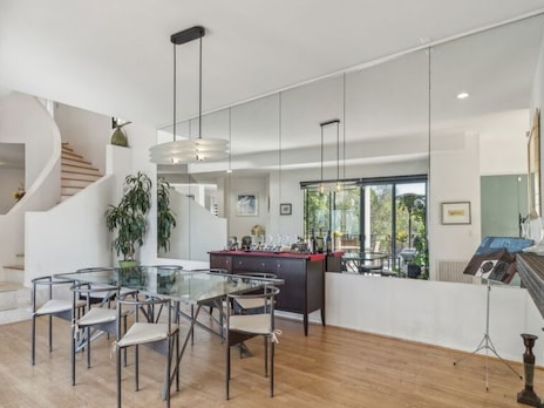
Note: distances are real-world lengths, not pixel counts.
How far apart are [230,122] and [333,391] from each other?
400 cm

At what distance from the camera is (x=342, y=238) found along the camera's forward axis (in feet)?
15.6

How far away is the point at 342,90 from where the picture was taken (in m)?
4.50

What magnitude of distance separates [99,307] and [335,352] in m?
2.34

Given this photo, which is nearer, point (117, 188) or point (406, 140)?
point (406, 140)

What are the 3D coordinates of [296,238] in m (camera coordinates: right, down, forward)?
(0.32, 0.48, 4.87)

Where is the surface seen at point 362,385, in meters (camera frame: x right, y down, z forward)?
(0.71, 1.42, 2.78)

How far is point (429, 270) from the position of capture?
3840 millimetres

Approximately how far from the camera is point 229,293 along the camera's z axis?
2.69 m

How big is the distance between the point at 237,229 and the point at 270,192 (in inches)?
29.3

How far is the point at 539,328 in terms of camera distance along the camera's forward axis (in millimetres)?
3112

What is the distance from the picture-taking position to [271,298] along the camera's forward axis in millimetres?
2643

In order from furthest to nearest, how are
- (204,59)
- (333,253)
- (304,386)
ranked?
(333,253) > (204,59) > (304,386)

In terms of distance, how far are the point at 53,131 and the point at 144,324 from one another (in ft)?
20.0

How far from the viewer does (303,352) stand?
346 cm

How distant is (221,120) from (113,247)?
3040 millimetres

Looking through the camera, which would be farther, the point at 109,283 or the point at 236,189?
the point at 236,189

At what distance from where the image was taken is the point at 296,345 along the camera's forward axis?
3.65 meters

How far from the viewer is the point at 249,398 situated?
8.30 ft

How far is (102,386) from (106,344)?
3.67ft

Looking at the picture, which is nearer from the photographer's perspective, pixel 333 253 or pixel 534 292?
pixel 534 292

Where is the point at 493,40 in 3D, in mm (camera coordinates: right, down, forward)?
(2056, -1530, 3474)

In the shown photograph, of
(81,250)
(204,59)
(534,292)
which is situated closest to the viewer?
(534,292)
